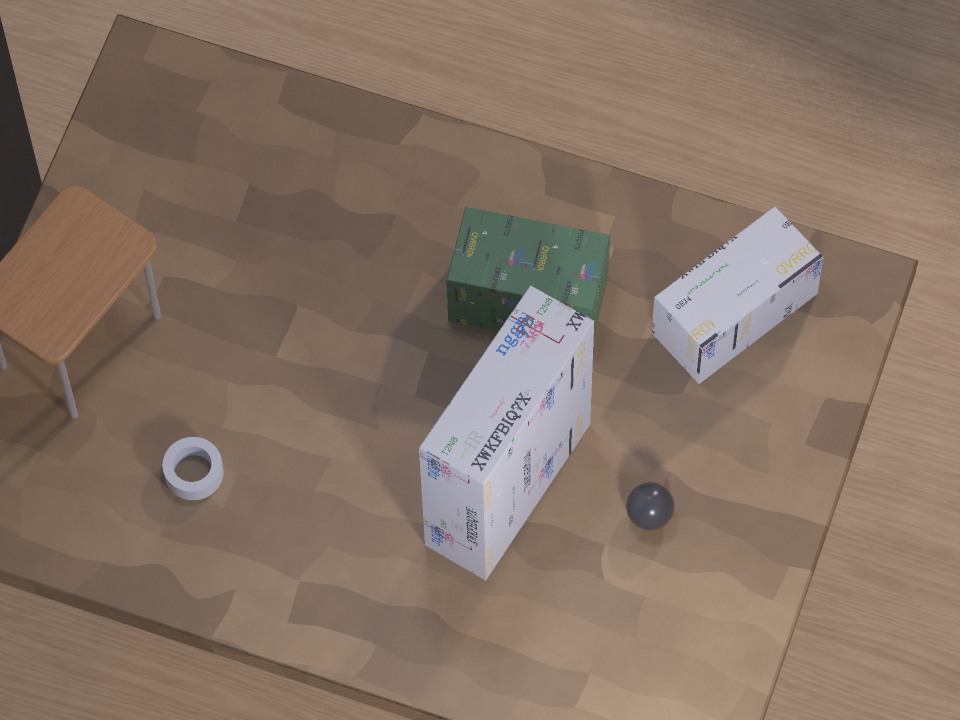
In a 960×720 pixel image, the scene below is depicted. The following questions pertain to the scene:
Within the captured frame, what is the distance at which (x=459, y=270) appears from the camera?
10.516ft

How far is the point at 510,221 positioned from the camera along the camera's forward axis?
322.4 centimetres

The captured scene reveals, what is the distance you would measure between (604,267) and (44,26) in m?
1.083

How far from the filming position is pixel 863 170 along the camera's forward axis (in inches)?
158.52

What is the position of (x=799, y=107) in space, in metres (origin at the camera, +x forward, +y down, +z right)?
(4.058, -0.264, 0.334)

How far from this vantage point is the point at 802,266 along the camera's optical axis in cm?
321.2

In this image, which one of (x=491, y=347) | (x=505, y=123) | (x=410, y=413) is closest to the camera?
(x=491, y=347)

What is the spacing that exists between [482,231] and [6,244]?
71.1 cm

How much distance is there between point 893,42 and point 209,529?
3.951 ft

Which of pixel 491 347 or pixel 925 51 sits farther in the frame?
pixel 925 51

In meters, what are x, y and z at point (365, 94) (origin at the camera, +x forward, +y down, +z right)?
(3.366, -0.230, -0.099)

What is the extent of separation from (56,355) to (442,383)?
33.7 centimetres

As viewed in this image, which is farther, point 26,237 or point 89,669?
point 89,669

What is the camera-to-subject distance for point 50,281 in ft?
10.321

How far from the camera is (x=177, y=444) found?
10.532 ft

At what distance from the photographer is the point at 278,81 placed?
337.2 centimetres

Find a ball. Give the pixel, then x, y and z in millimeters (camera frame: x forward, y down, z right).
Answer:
[650,506], at (3162, 119, 139)

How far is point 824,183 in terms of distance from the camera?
402.1 cm
